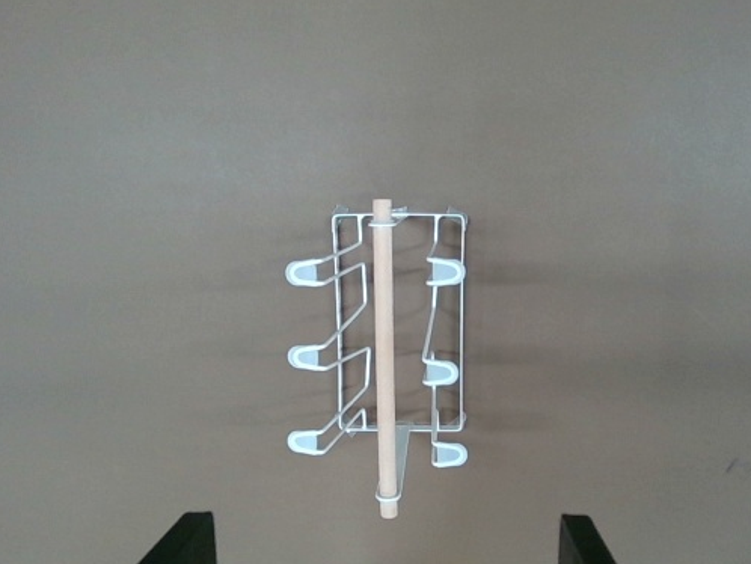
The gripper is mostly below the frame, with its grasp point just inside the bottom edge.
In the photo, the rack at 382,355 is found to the left of the gripper.
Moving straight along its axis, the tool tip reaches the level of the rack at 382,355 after 0.275 meters.
